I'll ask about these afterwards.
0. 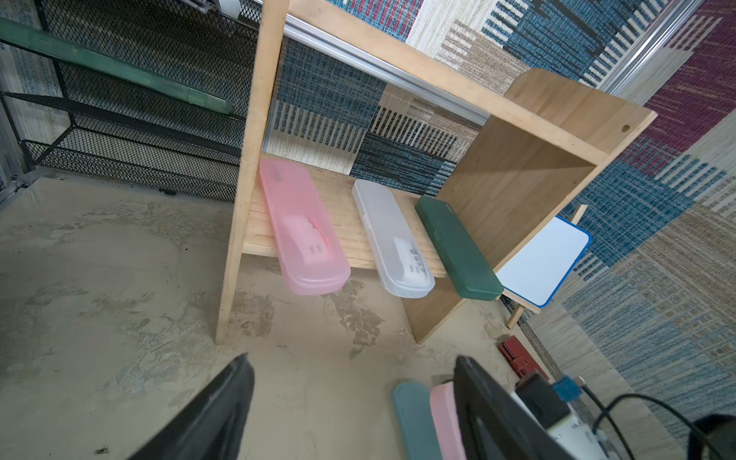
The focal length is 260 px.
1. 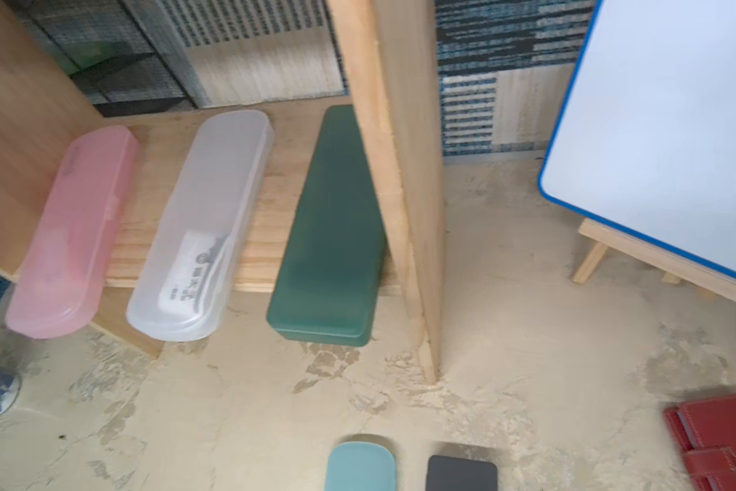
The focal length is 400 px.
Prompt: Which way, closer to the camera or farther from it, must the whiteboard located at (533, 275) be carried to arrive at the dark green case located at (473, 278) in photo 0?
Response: Closer

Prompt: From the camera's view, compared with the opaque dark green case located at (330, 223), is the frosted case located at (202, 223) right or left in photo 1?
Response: Left

